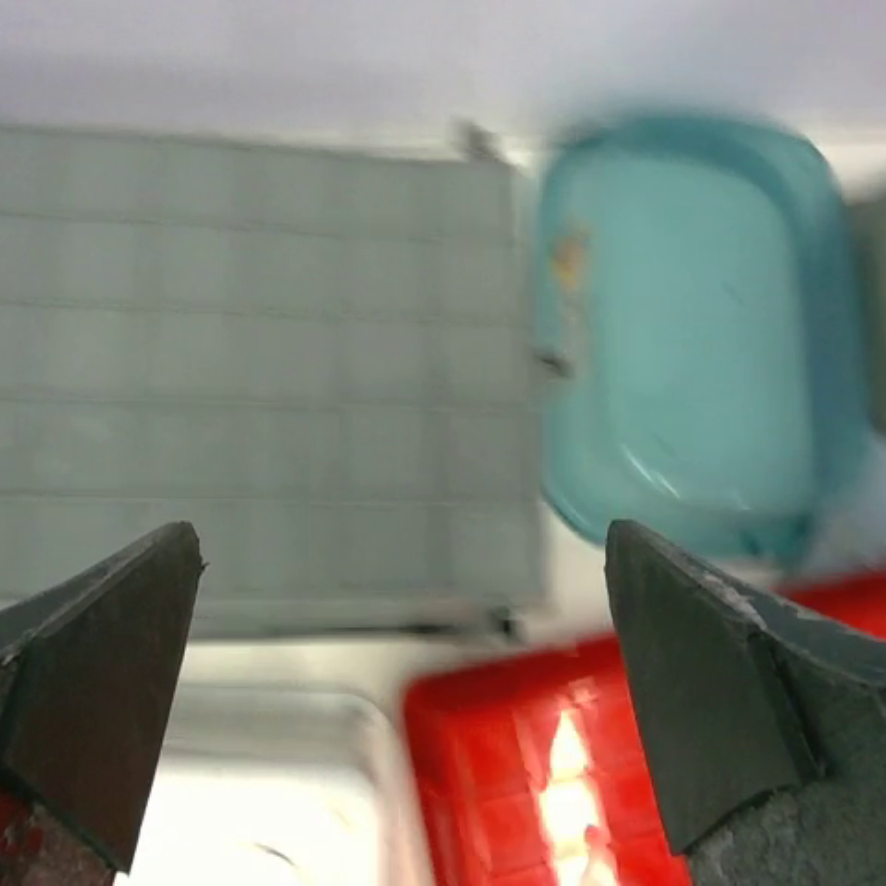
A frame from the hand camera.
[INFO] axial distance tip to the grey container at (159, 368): 7 inches
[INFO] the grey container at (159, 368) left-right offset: Left by 5 inches
